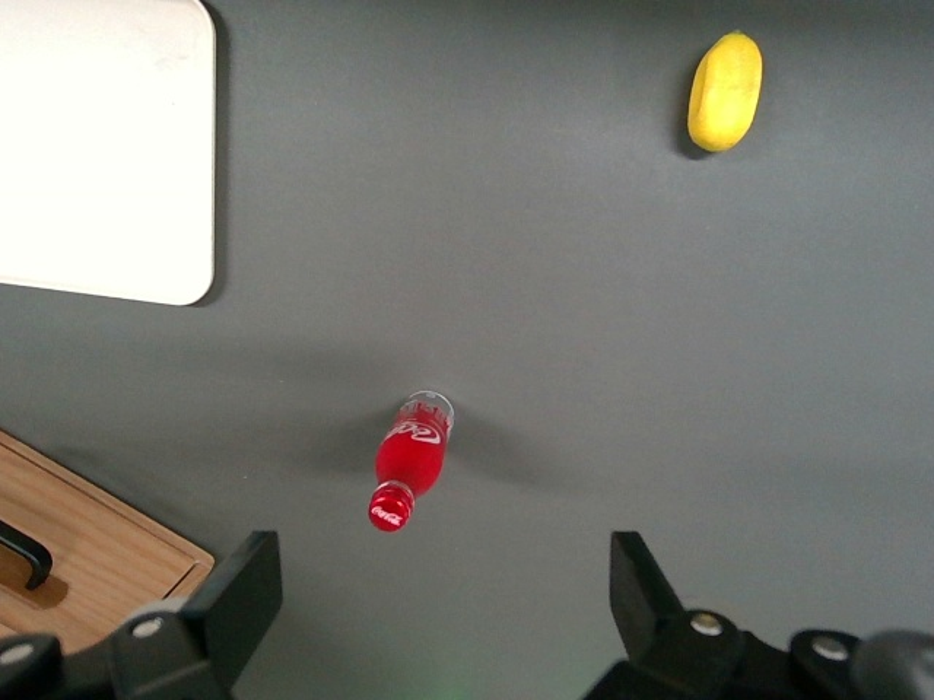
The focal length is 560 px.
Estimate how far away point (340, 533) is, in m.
0.59
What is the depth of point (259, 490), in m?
0.58
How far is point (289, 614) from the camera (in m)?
0.62
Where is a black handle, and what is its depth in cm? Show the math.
Position in the image: (21, 543)
Endpoints: (14, 528), (44, 581)
Span in pixels = √((44 - 14)² + (581 - 528)²) = 61 px
Physical span ≈ 5.0 cm
Distance = focal length · physical span / span in pixels = 560 · 5.0 / 61 = 45.9 cm
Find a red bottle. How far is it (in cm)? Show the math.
Position in the image: (410, 458)
Endpoints: (380, 446), (438, 476)
Span in pixels = √((438 - 380)² + (476 - 446)²) = 65 px
Physical span ≈ 5.1 cm
Distance = focal length · physical span / span in pixels = 560 · 5.1 / 65 = 43.9 cm
